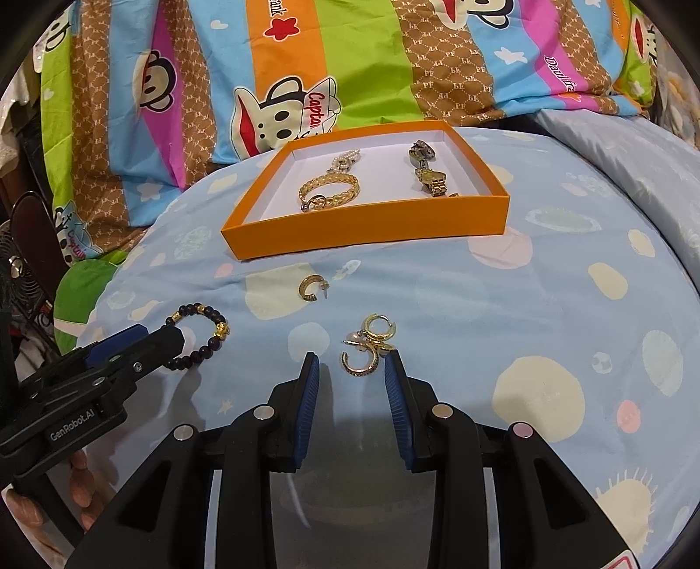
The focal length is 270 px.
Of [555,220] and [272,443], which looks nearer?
[272,443]

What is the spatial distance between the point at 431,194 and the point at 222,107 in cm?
46.2

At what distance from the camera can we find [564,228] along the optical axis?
156mm

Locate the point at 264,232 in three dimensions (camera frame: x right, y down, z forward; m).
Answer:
(-0.063, -0.044, 0.183)

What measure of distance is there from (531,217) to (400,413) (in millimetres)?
181

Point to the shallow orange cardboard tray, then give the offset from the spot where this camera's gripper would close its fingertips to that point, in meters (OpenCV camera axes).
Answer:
[363, 232], offset (0.007, -0.078, 0.049)

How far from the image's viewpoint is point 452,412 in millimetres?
74

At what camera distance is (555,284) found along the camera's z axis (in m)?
0.129

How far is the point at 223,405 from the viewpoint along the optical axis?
0.128m

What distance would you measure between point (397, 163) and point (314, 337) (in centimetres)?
21.5

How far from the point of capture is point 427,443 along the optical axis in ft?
0.221

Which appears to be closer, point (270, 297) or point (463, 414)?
point (463, 414)

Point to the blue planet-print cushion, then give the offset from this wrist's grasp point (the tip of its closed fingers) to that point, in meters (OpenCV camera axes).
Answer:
(547, 272), offset (0.121, -0.051, 0.008)

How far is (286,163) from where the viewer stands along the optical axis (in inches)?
11.95

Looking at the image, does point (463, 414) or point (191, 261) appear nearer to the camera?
point (463, 414)

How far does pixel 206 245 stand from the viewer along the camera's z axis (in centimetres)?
24.0

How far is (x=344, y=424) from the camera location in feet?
0.365

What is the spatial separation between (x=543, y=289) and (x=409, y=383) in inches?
4.13

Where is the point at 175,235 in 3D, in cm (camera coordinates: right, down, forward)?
(-21.9, -7.3, 27.7)
